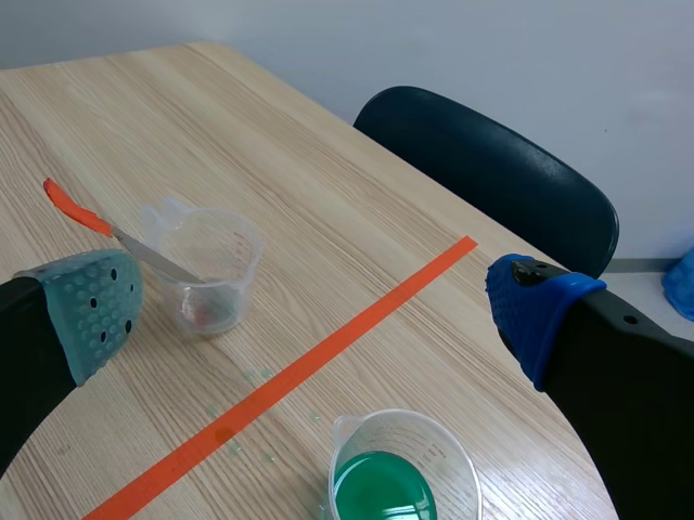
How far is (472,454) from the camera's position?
0.357 m

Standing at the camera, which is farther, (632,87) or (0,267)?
(632,87)

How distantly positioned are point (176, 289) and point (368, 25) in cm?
74.5

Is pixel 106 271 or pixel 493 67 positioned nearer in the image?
pixel 106 271

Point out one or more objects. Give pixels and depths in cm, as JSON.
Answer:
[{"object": "green cup", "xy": [403, 481], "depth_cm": 30.6}, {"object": "spoon cup", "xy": [211, 265], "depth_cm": 44.5}]

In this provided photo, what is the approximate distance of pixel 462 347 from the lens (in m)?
0.432

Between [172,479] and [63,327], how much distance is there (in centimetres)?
27.0

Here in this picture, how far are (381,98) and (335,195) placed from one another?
0.222 meters

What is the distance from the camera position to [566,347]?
8.7 cm

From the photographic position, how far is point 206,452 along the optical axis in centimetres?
31.9

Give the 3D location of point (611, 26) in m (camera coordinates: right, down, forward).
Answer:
(0.582, -0.523, 0.945)

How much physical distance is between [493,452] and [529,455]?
3.3 centimetres

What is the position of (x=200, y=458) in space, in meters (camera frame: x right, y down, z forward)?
(-0.115, 0.151, 0.315)

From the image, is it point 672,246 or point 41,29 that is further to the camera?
point 672,246

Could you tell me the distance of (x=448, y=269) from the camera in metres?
0.507

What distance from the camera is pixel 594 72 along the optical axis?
1018 millimetres

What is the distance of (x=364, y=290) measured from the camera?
461 millimetres

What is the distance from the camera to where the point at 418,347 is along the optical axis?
1.384 feet
